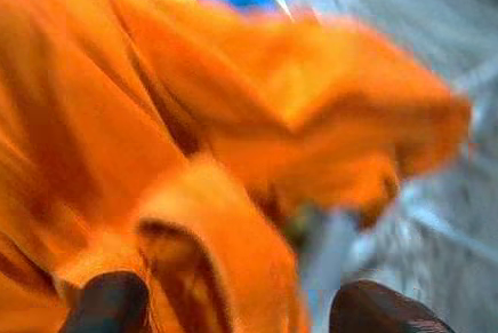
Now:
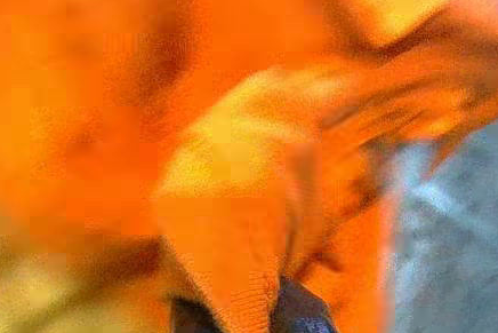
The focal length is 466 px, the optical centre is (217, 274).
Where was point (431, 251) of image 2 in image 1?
[431, 273]
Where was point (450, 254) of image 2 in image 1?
[452, 275]
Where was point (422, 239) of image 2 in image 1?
[421, 262]
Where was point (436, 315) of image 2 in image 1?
out of view
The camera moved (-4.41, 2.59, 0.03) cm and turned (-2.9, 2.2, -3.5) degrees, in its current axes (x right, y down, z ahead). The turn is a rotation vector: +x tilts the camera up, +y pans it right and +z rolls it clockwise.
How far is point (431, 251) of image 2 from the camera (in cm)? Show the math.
Same point in image 1: (431, 273)
Lens distortion: small
With the camera's turn undone = (431, 273) rotated by (2.9, -2.2, 3.5) degrees = (410, 262)
Disparity in x = 410 - 431 = -21 px
Pixels from centre = 410 - 217 = 193 px
Depth = (focal length * move right - pixels from centre * move ahead) / disparity = (466 * (-4.41) - 193 * 0.03) / (-21) = (-2055.06 - 5.79) / (-21) = -2060.85 / (-21) = 98.1 cm
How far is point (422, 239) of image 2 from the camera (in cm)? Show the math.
Same point in image 1: (421, 262)
Lens distortion: small
With the camera's turn undone = (421, 262) rotated by (2.9, -2.2, 3.5) degrees = (401, 251)
Disparity in x = 401 - 422 = -21 px
Pixels from centre = 401 - 217 = 184 px
Depth = (focal length * move right - pixels from centre * move ahead) / disparity = (466 * (-4.41) - 184 * 0.03) / (-21) = (-2055.06 - 5.52) / (-21) = -2060.58 / (-21) = 98.1 cm
